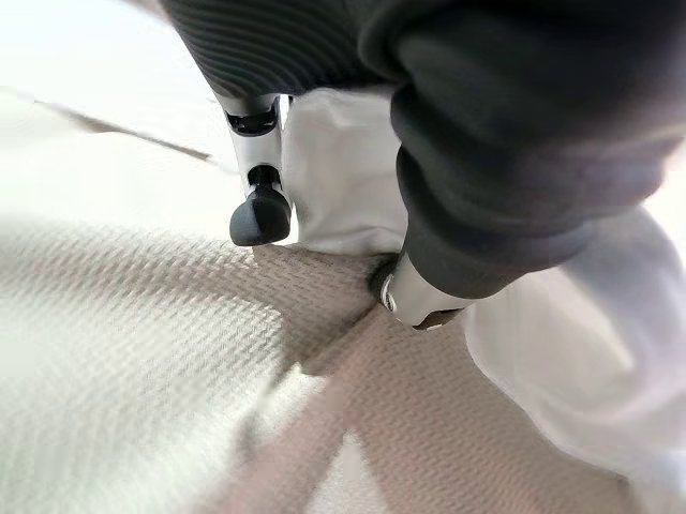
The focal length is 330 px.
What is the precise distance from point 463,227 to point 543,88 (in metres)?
0.034

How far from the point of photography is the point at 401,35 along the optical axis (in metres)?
0.052

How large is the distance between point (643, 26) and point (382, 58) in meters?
0.035

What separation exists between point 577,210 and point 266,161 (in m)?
0.112

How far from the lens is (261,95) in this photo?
11.0 cm

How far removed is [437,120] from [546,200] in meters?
0.025

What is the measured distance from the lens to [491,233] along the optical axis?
7.5 centimetres

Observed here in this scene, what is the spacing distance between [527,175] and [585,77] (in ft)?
0.050

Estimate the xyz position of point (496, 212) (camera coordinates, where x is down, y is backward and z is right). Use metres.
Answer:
(-0.013, -0.067, 0.030)

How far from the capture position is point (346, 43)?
8.4cm

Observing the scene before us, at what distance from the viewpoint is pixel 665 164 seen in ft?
0.202

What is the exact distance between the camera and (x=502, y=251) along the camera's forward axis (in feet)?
0.263

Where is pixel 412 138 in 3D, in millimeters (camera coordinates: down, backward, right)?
(-26, -64, 12)

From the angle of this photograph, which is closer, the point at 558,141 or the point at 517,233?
the point at 558,141

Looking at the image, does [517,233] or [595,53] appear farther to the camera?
[517,233]

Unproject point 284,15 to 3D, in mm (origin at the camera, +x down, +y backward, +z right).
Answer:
(-60, -78, -15)

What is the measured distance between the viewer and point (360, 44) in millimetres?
55

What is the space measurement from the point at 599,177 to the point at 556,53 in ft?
0.082

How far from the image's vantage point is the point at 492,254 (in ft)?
0.267

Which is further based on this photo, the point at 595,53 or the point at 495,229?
the point at 495,229

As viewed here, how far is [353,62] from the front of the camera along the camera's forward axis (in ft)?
0.296
